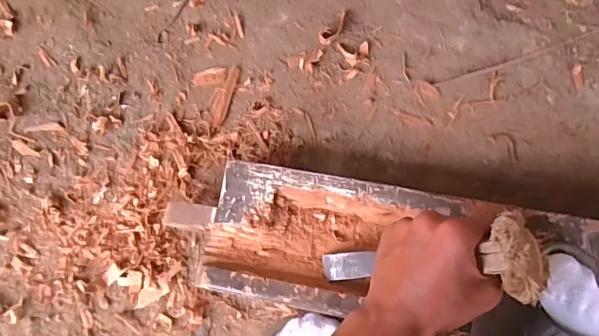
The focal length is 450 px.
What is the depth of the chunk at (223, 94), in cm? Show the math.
Edge pixels: (233, 66), (212, 130)
True size ≈ 7.9 cm
Apparent size = √((233 - 212)² + (130 - 66)²) = 67 px
Distance from the camera = focal length × true size / apparent size = 450 × 7.9 / 67 = 53.1 cm
